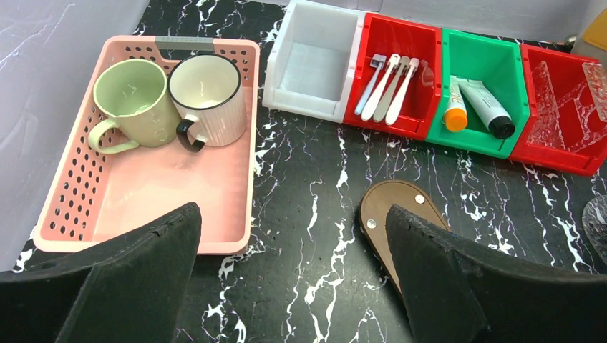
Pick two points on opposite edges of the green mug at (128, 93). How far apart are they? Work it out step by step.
Real size ≈ 10.9 cm
Edge pixels: (123, 61), (137, 146)
Size in pixels = √((137 - 123)² + (146 - 61)²) = 86 px
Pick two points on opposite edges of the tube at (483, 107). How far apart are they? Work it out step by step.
Real size ≈ 3.3 cm
Edge pixels: (477, 113), (495, 99)
Size in pixels = √((495 - 477)² + (113 - 99)²) = 23 px
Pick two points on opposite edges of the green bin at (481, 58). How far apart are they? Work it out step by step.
Real size ≈ 11.9 cm
Edge pixels: (442, 88), (527, 102)
Size in pixels = √((527 - 442)² + (102 - 88)²) = 86 px
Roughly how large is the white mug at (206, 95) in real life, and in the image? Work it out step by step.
Real size ≈ 11.8 cm
Edge pixels: (199, 55), (215, 145)
Size in pixels = √((215 - 199)² + (145 - 55)²) = 91 px
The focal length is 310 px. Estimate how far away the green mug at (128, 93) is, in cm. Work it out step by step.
Distance from the camera = focal length × real size / size in pixels = 310 × 10.9 / 86 = 39.3 cm
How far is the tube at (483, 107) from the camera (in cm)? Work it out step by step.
Distance from the camera = focal length × real size / size in pixels = 310 × 3.3 / 23 = 44.5 cm
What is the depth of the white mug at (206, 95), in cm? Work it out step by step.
Distance from the camera = focal length × real size / size in pixels = 310 × 11.8 / 91 = 40.2 cm
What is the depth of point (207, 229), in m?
0.389
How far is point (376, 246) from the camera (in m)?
0.370
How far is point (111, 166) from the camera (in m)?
0.414
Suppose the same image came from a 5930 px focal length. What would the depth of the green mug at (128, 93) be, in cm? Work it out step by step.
Distance from the camera = focal length × real size / size in pixels = 5930 × 10.9 / 86 = 751.6 cm
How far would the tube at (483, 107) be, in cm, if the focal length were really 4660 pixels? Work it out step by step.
Distance from the camera = focal length × real size / size in pixels = 4660 × 3.3 / 23 = 668.6 cm
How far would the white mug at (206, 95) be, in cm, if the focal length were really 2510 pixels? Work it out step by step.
Distance from the camera = focal length × real size / size in pixels = 2510 × 11.8 / 91 = 325.5 cm
